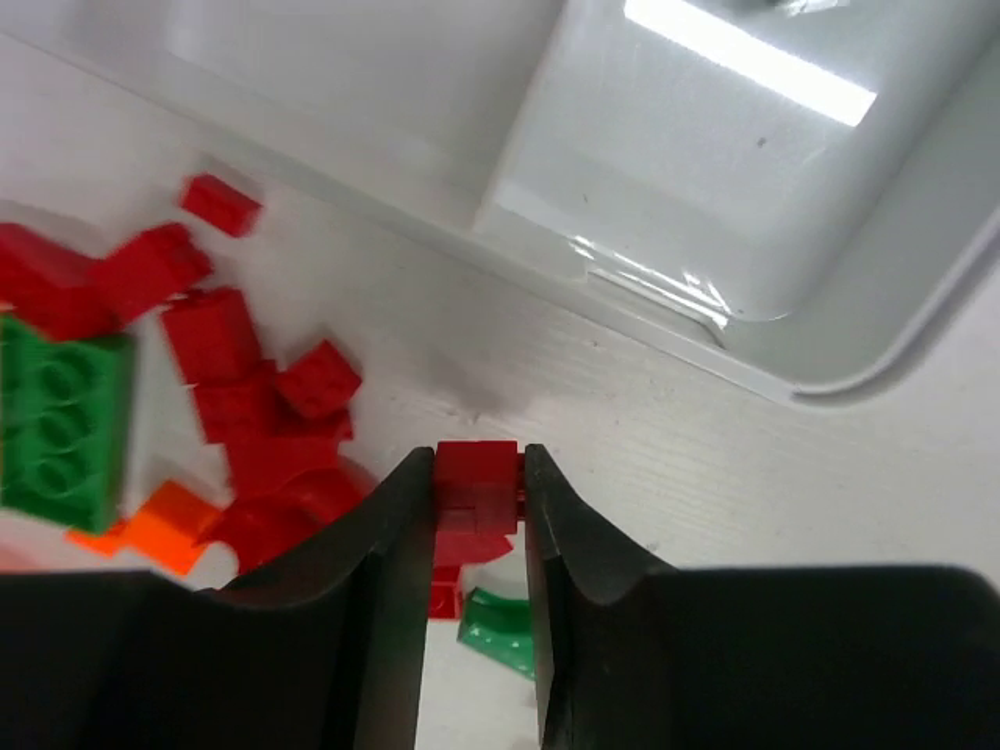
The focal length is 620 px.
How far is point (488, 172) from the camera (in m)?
0.14
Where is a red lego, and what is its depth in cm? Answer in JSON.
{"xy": [210, 199], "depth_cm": 14.5}
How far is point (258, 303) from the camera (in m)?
0.16
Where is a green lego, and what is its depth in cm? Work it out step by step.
Location: (494, 628)
Edge pixels: (495, 660), (510, 601)
Span in pixels = sqrt((510 - 495)^2 + (660 - 601)^2) = 61 px
True span: about 1.8 cm
Distance from the camera = focal length * true span / span in pixels = 620 * 1.8 / 61 = 18.3 cm
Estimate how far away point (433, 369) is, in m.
0.17
